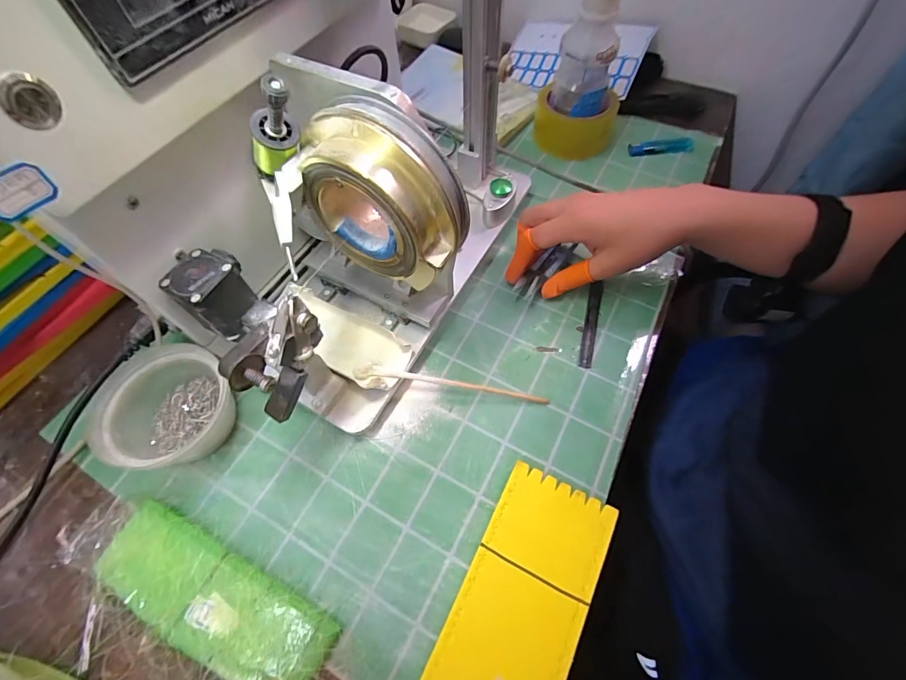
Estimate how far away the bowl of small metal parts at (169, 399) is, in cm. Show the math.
Edges: (89, 410), (236, 409)
Actual size ≈ 12.1 cm
Size in pixels = sqrt((236 - 89)^2 + (410 - 409)^2) = 147 px
Focal length ≈ 400 px
Distance from the camera = focal length * actual size / size in pixels = 400 * 12.1 / 147 = 32.9 cm
